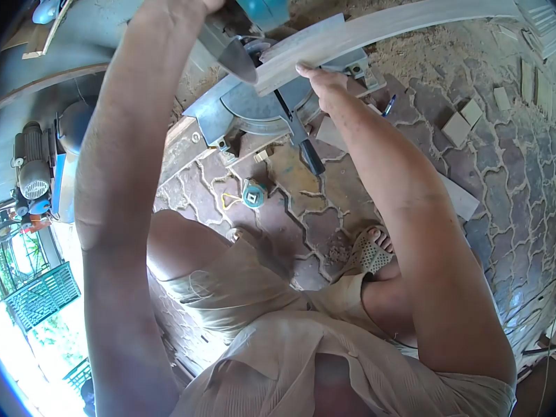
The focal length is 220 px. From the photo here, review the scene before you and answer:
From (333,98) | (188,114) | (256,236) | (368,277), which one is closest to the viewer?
(333,98)

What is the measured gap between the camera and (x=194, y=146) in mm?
549

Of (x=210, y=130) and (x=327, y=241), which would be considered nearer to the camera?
(x=210, y=130)

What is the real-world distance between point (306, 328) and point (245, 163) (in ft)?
1.626

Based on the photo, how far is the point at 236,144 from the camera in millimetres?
593

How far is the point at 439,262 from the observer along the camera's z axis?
0.501 feet

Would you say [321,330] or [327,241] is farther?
[327,241]

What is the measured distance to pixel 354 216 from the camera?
57.6 cm

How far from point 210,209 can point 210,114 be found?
332mm

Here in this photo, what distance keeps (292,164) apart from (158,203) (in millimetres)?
600

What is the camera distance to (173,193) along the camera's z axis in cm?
76.9

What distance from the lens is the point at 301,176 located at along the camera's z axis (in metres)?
0.589

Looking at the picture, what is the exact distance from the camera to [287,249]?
26.12 inches

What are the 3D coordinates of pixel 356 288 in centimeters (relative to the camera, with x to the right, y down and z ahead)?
(13.5, 13.9, 33.5)

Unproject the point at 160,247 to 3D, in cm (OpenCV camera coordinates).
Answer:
(-19.3, 6.3, 30.9)

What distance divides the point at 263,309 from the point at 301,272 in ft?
0.976

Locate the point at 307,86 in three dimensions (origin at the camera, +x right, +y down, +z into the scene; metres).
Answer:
(0.062, -0.266, 0.411)

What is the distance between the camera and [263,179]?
623mm

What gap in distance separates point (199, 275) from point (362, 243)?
427 millimetres

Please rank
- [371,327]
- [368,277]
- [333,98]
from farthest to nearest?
[368,277] → [333,98] → [371,327]

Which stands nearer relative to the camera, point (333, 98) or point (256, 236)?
point (333, 98)

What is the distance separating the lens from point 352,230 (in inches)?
23.26

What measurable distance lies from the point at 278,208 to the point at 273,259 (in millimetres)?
179
